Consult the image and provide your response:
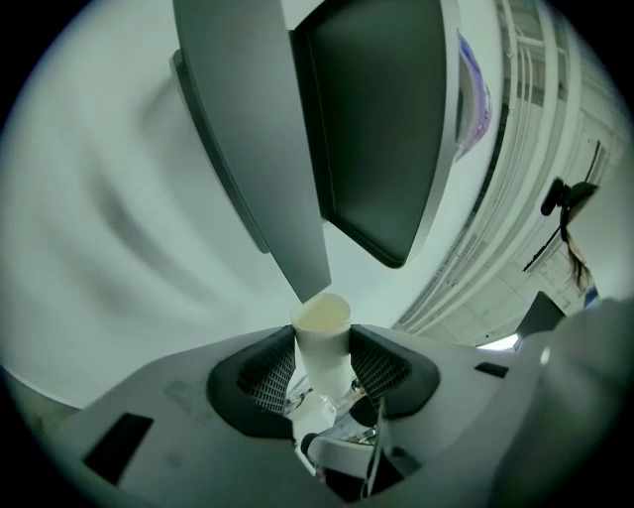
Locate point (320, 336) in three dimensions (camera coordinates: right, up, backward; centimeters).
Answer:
(0.0, -5.7, -9.3)

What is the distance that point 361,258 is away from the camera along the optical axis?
25.4cm

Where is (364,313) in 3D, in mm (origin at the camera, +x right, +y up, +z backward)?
(152, -210, -485)

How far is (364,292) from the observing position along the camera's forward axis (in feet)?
1.182

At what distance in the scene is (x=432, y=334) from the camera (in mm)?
2242

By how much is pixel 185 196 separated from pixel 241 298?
11.9cm

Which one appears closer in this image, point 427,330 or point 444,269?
point 444,269

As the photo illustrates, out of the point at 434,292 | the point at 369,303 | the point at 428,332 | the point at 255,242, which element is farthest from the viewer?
the point at 428,332

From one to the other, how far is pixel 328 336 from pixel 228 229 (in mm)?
110

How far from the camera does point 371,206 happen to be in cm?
8.3

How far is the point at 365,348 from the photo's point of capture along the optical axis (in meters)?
0.088

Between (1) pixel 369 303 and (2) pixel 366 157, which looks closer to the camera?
(2) pixel 366 157

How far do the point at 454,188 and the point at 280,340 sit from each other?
0.616 meters

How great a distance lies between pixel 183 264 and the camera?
9.8cm

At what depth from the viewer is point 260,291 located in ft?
0.544

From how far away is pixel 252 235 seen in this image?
12.4 centimetres

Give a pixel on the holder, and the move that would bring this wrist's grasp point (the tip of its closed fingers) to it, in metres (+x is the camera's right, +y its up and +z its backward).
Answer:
(381, 128), offset (0.017, 0.104, 0.061)

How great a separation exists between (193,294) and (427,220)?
0.189 metres
